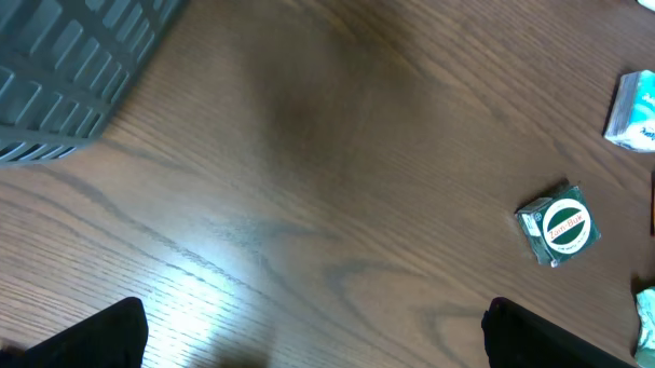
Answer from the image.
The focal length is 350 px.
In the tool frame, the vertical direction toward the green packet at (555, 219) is down.
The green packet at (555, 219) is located 354mm from the end effector's fingertips.
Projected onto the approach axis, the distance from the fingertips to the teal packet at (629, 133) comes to 279mm.
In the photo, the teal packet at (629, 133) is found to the right of the gripper.
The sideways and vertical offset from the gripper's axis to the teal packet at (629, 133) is 327mm to the right and 28mm down.
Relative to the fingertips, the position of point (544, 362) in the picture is lower.
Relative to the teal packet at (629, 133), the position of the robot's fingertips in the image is lower.
